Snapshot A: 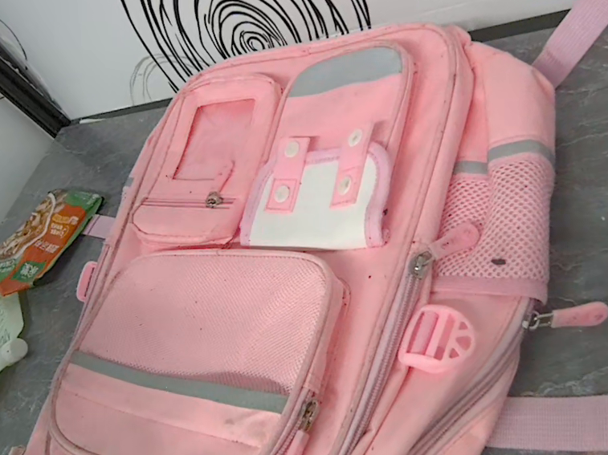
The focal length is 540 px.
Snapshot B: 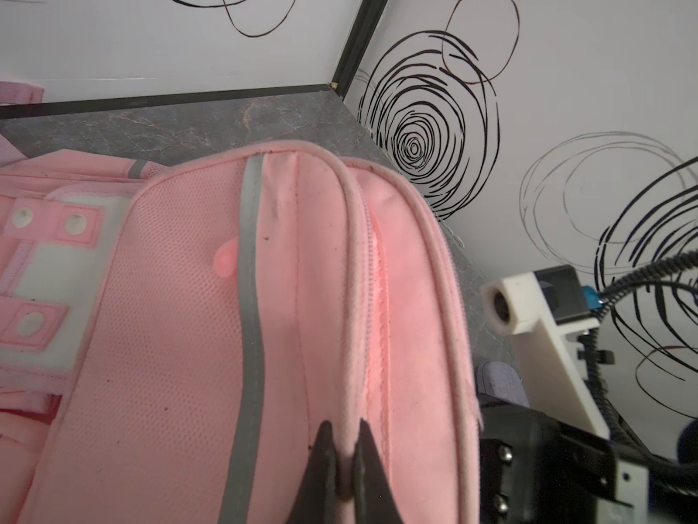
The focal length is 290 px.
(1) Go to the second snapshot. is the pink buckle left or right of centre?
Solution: left
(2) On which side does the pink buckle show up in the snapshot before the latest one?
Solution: right
